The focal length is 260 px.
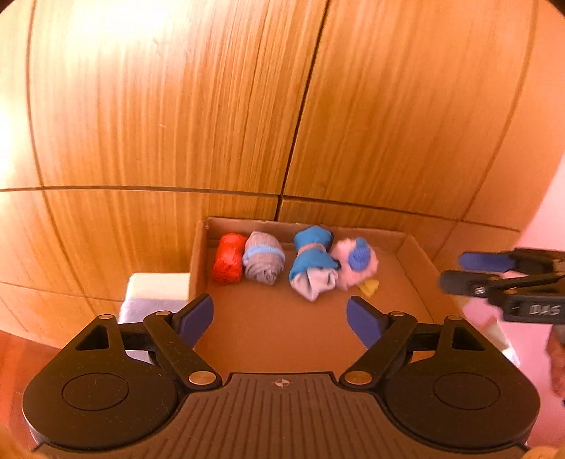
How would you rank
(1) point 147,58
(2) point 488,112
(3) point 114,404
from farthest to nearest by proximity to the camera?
(2) point 488,112 → (1) point 147,58 → (3) point 114,404

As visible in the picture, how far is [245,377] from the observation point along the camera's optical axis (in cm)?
6.1

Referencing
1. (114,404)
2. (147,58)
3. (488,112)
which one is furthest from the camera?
(488,112)

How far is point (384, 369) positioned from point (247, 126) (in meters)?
0.267

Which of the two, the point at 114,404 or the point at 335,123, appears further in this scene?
the point at 335,123

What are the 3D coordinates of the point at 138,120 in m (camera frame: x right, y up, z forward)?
(-0.156, 0.133, 0.239)

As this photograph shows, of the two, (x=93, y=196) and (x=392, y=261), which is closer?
(x=93, y=196)

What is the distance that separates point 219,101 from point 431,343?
272mm

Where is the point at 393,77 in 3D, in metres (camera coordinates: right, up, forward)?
(0.129, 0.184, 0.237)

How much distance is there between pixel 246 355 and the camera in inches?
9.50

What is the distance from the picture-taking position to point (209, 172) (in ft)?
0.978

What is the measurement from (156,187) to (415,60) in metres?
0.349

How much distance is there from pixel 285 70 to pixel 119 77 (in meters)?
0.179

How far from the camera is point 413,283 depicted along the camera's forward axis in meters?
0.362

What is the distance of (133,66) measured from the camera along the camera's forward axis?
19.7 centimetres

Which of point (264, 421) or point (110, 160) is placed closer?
point (264, 421)

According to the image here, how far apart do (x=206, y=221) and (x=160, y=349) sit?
0.272m

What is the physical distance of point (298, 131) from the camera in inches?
10.99

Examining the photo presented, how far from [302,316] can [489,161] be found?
39.1 centimetres

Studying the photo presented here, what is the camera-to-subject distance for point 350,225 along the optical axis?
1.241 ft

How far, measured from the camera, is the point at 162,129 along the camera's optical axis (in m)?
0.253

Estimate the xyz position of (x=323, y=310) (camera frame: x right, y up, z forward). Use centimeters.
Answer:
(5.0, -8.2, 30.0)

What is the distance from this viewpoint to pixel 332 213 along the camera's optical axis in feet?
1.178
